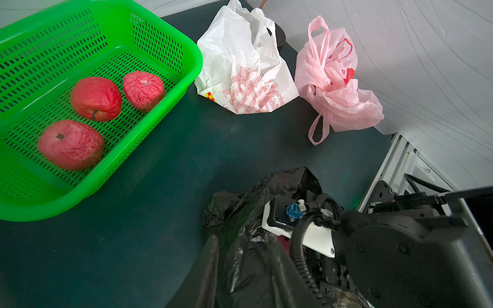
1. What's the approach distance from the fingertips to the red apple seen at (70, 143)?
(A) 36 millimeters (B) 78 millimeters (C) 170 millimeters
C
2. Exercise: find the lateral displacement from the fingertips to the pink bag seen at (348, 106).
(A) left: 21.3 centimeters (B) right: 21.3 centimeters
B
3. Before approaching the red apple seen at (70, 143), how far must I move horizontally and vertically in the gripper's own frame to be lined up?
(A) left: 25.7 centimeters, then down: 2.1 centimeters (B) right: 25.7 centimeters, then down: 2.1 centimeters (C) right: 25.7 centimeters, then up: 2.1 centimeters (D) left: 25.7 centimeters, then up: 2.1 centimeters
A
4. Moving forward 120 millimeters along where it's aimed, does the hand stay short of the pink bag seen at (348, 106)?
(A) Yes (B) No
A
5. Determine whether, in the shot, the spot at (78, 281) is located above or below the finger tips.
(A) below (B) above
A
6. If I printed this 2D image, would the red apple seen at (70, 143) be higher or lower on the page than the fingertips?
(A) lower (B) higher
B
